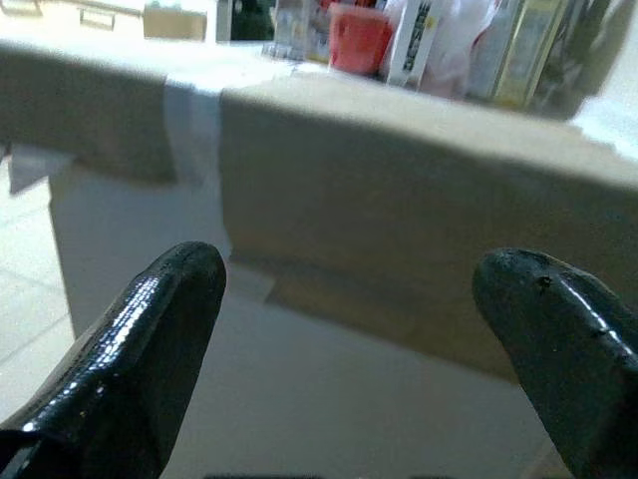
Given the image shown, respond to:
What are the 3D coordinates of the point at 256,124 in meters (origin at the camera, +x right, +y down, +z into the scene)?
(-0.045, -0.082, 0.300)

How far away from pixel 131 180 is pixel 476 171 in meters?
0.282

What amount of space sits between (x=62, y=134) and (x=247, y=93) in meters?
0.178

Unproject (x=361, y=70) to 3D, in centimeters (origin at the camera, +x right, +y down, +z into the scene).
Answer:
(6.4, -24.0, 58.7)

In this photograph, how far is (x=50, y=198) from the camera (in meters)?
0.404

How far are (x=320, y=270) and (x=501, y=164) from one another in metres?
0.167

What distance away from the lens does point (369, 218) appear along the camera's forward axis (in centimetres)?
30.9

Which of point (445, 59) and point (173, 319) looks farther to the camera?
point (445, 59)

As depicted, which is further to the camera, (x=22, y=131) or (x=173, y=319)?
(x=22, y=131)

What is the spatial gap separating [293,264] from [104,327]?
0.962ft

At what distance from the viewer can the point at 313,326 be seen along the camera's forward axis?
0.393 metres

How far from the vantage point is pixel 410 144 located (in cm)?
27.6

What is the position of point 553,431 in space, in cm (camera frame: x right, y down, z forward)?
(4.5, 3.7, 7.6)

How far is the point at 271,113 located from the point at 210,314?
0.227 m

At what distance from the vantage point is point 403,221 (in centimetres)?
30.1

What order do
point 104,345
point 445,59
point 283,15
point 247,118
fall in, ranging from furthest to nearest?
point 283,15 > point 445,59 > point 247,118 > point 104,345

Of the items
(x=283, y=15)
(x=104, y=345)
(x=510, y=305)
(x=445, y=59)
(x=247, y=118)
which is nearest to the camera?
(x=104, y=345)

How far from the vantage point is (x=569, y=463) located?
0.237 feet

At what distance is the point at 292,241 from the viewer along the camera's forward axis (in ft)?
1.126

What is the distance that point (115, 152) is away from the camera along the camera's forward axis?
34.4 centimetres

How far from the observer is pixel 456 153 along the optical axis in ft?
0.884

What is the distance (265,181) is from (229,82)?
8.7cm

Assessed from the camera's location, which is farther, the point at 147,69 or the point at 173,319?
the point at 147,69
